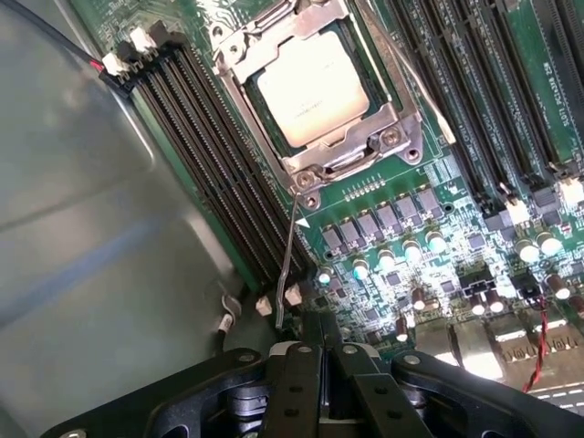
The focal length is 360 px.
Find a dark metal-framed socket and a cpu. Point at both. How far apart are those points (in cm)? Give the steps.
Dark metal-framed socket: at (401, 136), depth ≈ 16.2 cm
Cpu: at (313, 88), depth ≈ 16.3 cm
Offset in the image plane ≈ 4.5 cm
Depth offset = 16.3 - 16.2 = 0.1 cm
Straight-line distance = sqrt(offset in the image plane^2 + depth offset^2) = sqrt(4.5^2 + 0.1^2) = 4.5 cm
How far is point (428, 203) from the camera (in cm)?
17.0
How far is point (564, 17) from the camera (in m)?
0.132
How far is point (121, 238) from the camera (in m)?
0.160
